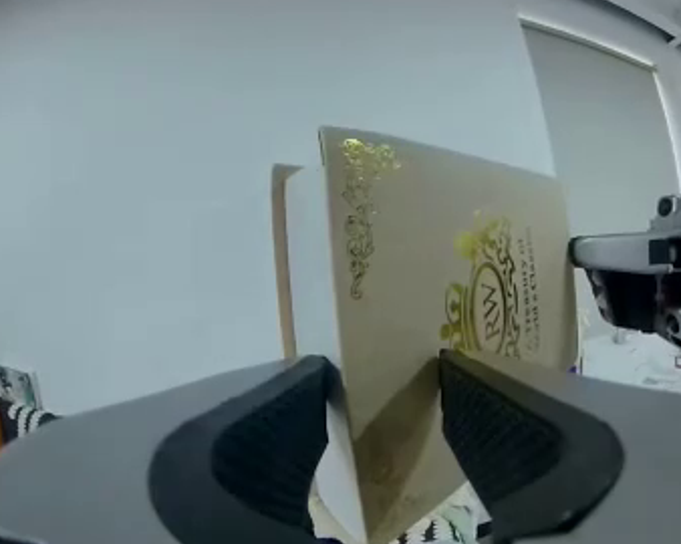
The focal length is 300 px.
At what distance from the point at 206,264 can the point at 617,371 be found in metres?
1.459

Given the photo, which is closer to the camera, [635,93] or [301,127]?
[301,127]

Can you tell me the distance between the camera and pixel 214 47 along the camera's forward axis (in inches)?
35.73

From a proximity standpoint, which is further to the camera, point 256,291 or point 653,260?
point 256,291

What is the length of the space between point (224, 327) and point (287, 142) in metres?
0.623

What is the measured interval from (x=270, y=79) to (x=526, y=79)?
1076 mm

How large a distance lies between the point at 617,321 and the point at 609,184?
62.85 inches

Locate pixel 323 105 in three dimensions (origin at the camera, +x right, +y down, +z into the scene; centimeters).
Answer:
(-7.0, -56.6, 94.4)

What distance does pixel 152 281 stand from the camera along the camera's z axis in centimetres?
92.0

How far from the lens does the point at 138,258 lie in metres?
0.915

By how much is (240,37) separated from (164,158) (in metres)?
0.539

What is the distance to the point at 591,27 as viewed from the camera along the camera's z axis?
1.064 metres

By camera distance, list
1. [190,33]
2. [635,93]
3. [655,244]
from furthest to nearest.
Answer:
[635,93]
[190,33]
[655,244]

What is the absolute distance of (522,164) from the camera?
0.990m

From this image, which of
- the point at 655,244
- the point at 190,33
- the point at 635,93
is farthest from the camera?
the point at 635,93

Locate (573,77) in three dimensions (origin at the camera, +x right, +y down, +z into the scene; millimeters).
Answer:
(1292, -1029, 1163)

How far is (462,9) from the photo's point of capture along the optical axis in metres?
0.957

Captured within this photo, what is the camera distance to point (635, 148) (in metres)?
1.213

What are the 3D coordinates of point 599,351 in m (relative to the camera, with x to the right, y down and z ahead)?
(1.000, 0.370, 0.978)

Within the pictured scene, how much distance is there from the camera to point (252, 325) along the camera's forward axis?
37.22 inches

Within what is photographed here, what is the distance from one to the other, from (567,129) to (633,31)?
3.909 ft

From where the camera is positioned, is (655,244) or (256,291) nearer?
(655,244)

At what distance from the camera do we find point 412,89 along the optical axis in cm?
95.9
